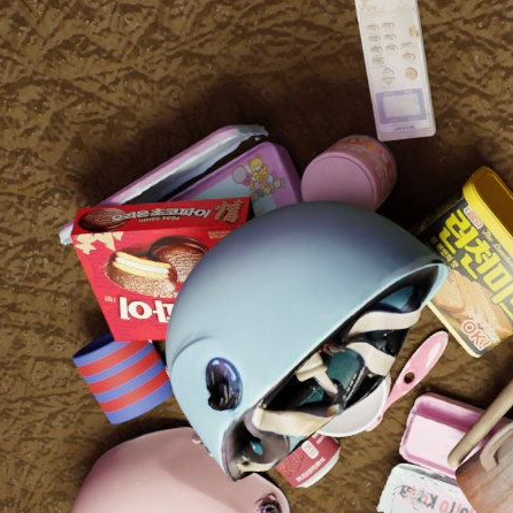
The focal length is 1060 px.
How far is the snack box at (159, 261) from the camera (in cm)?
95.1
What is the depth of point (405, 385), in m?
1.007
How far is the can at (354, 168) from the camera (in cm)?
90.8
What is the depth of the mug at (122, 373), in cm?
105.4
